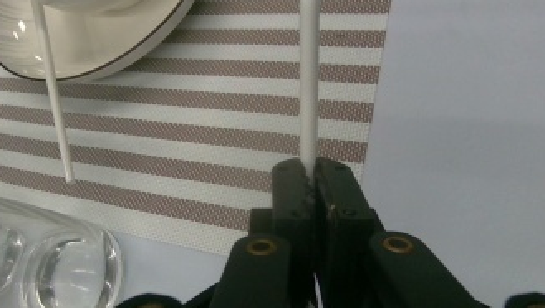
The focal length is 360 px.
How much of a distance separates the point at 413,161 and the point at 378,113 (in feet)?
0.102

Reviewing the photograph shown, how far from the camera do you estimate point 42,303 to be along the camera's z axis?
7.92 inches

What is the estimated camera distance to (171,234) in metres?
0.202

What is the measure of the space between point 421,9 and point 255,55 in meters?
0.098

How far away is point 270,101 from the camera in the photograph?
0.690 ft

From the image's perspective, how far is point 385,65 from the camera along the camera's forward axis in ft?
0.648

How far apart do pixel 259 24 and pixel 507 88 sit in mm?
144

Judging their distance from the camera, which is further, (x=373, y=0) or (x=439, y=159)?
(x=373, y=0)

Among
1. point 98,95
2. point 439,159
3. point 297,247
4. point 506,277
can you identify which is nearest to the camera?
point 297,247

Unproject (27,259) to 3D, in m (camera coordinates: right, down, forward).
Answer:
(-0.143, 0.061, 0.208)

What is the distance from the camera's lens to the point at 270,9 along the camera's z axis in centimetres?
23.1

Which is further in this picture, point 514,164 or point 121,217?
point 121,217

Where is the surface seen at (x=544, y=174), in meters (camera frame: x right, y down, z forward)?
(0.122, 0.009, 0.160)

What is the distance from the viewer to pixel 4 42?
25.3cm

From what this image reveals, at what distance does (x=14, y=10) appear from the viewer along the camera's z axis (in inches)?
10.55

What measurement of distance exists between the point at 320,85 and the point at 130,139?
0.408 feet

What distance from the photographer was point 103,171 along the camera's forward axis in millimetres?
229

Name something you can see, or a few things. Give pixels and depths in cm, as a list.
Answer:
- thin white plastic chopstick [307,63]: 9.5 cm
